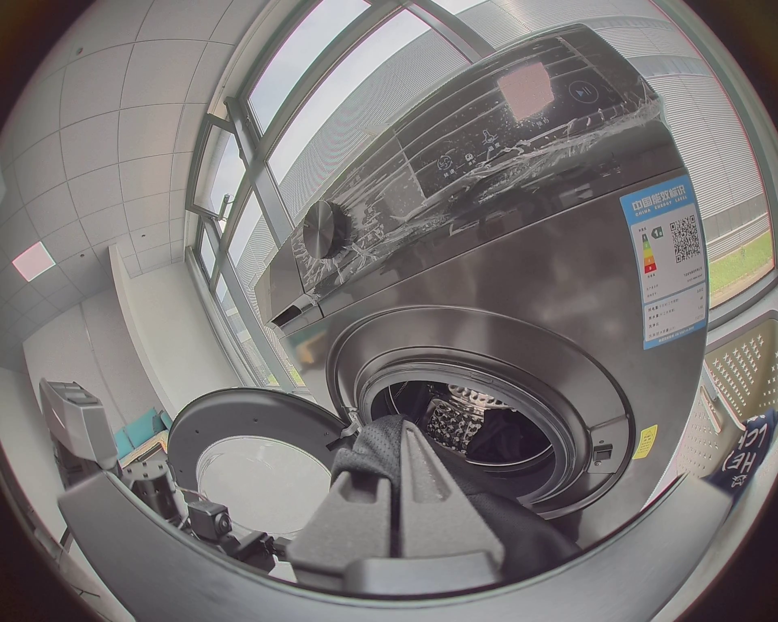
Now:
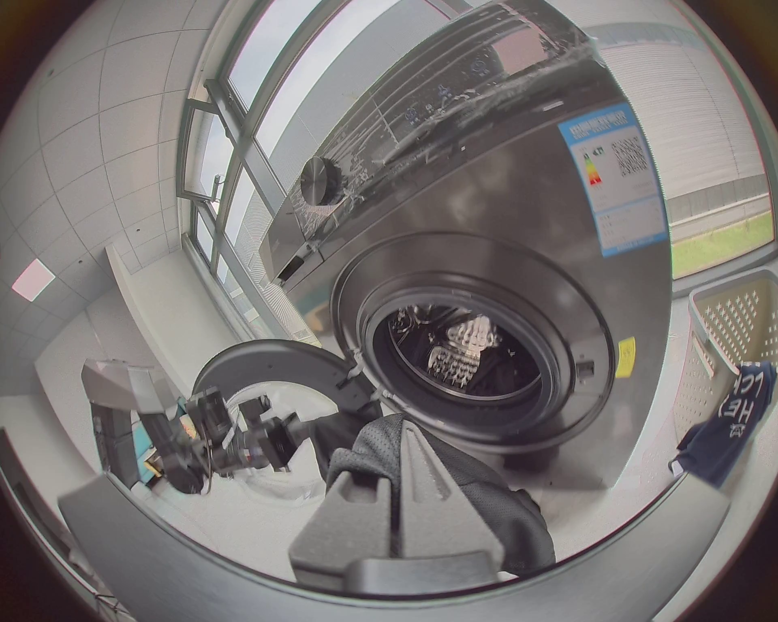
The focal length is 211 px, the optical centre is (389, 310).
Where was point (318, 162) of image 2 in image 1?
[325, 208]
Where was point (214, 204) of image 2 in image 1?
[221, 223]
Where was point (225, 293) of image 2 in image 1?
[221, 312]
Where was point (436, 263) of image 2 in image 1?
[455, 341]
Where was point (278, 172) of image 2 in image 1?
[287, 201]
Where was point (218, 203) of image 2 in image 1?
[224, 222]
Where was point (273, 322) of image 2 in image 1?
[265, 348]
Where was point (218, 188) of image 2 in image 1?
[226, 207]
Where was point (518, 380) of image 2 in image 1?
[524, 445]
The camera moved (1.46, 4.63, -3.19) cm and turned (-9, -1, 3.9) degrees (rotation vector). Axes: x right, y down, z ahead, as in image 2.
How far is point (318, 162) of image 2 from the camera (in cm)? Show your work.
In image 1: (325, 208)
Lens distortion: too large to triangulate
Depth by eye ≈ 20.0 cm
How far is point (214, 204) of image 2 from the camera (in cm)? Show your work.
In image 1: (221, 223)
Lens distortion: too large to triangulate
Depth by eye ≈ 189.8 cm
